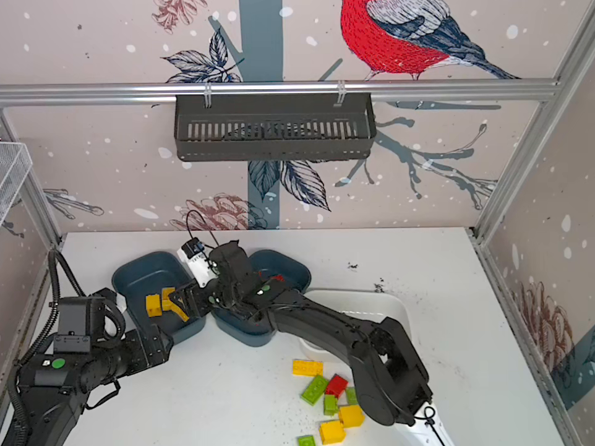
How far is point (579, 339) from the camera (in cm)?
91.3
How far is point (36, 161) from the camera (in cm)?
109.3
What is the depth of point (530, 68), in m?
0.950
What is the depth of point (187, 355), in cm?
101.0
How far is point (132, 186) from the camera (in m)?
1.174
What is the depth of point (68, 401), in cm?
52.6
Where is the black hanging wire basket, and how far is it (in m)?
(208, 127), 0.974 m
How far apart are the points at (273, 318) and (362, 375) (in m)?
0.188
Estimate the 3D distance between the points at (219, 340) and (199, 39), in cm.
63.8
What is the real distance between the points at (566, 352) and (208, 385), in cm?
76.2
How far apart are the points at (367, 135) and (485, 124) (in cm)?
32.8
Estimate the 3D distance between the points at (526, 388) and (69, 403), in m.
0.929
